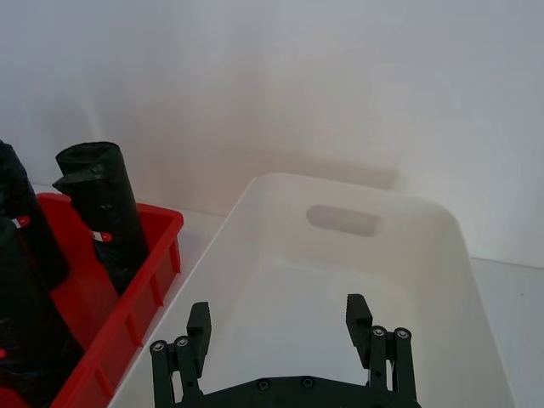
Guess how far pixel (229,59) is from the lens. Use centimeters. Approx. 34 centimeters.
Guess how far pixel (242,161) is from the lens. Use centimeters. Approx. 41 centimeters.
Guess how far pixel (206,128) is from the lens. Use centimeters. Approx. 40 centimeters.
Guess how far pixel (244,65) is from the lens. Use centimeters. Approx. 34 centimeters.
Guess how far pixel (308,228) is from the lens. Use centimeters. Approx. 37 centimeters.
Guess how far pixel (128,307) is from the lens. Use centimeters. Approx. 26 centimeters.
